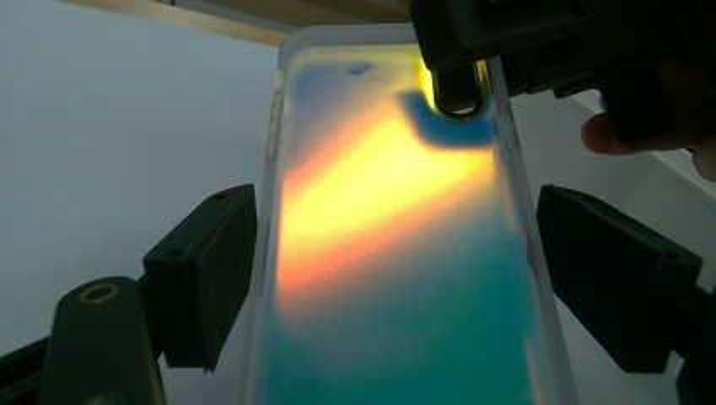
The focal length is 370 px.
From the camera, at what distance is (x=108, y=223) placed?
153 mm

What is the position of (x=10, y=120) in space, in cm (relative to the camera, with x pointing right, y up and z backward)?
(-16.4, 3.9, -17.2)

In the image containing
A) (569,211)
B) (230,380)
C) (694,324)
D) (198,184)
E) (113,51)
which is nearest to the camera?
(694,324)

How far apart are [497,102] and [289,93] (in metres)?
0.078

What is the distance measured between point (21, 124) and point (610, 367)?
340 millimetres

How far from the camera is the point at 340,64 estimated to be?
0.152 meters

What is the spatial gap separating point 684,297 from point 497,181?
54 millimetres

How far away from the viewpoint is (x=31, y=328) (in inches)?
4.58

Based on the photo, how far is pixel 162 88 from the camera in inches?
9.45

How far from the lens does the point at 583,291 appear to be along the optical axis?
85 mm

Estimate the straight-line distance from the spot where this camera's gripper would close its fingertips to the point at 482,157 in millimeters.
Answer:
34

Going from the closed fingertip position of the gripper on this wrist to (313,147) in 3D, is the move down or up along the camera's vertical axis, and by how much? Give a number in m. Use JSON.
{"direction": "up", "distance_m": 0.021}

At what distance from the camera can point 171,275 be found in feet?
0.211

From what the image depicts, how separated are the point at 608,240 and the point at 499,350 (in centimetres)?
3.4

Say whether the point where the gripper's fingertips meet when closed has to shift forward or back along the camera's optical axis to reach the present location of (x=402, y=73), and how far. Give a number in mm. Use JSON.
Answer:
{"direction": "forward", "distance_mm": 30}

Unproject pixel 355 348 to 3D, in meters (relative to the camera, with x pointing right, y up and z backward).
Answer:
(-0.001, -0.035, -0.087)

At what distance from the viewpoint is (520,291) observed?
0.091 m

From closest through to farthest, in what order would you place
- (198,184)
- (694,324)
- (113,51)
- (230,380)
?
(694,324)
(230,380)
(198,184)
(113,51)

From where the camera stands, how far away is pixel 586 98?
0.838 ft

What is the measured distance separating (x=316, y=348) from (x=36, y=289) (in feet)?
0.353

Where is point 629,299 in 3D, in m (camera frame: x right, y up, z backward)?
(0.053, -0.019, -0.071)

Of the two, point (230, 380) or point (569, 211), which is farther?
point (230, 380)

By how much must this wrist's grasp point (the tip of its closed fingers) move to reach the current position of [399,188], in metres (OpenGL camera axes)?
(0.003, 0.006, -0.001)

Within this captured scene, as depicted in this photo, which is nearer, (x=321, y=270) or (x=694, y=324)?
(x=694, y=324)

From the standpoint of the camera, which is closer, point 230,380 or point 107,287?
point 107,287

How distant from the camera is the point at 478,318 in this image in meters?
0.089
